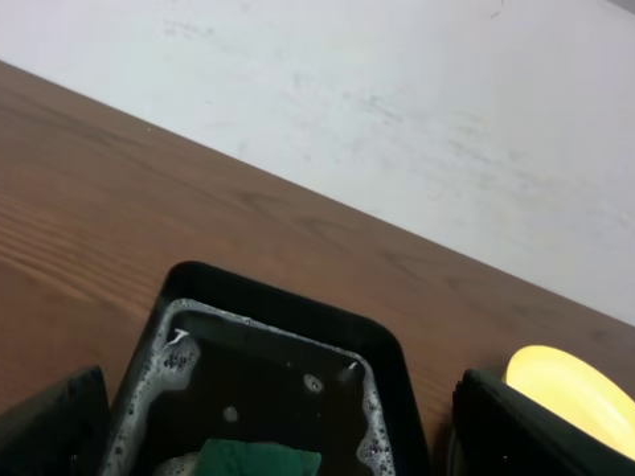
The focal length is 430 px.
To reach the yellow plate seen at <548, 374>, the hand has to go right.
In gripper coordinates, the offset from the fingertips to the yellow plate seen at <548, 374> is 10 inches right, 9 inches down and 9 inches forward.
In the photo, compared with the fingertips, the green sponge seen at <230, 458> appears lower.
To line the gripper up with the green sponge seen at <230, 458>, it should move 1 inch to the left and 5 inches down.
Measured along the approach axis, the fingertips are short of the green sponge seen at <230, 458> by 3 inches.
